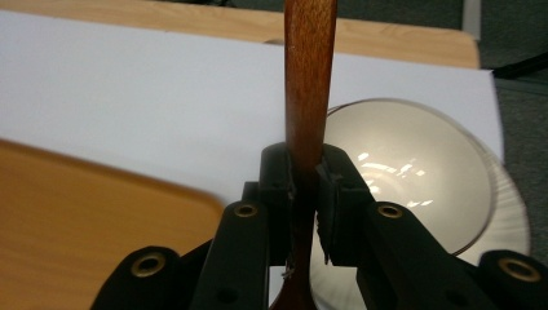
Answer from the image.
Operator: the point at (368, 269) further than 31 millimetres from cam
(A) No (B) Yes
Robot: (B) Yes
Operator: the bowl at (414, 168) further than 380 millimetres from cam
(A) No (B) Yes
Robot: (A) No
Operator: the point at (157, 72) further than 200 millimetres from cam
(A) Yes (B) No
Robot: (A) Yes
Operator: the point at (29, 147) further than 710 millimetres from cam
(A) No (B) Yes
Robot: (A) No
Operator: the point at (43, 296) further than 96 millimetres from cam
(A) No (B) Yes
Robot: (B) Yes
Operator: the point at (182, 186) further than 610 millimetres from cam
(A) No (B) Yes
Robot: (A) No
